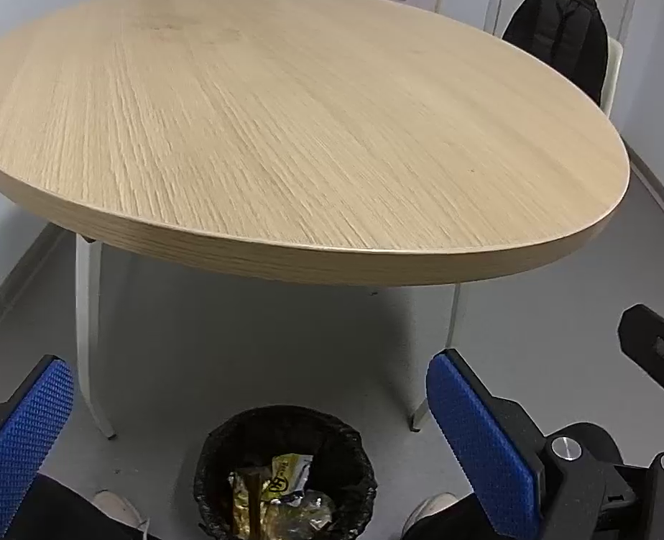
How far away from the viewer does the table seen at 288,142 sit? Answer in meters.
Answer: About 0.272 meters
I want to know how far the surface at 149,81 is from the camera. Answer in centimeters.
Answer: About 32.0 centimeters
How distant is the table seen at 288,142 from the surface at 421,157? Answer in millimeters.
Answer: About 89 millimeters
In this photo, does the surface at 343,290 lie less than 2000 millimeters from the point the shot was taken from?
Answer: Yes
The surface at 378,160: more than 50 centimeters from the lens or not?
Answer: No
